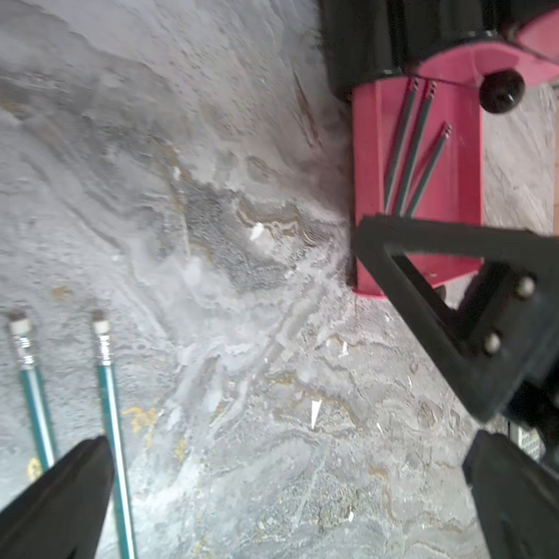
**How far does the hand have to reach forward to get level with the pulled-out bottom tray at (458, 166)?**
0.300 m.

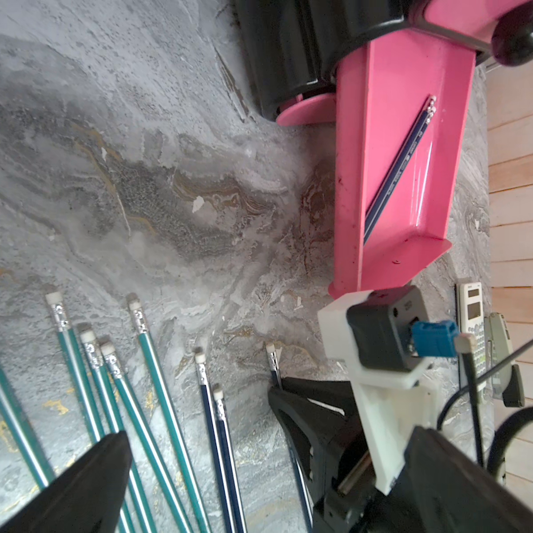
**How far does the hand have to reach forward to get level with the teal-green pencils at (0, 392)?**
0.038 m.

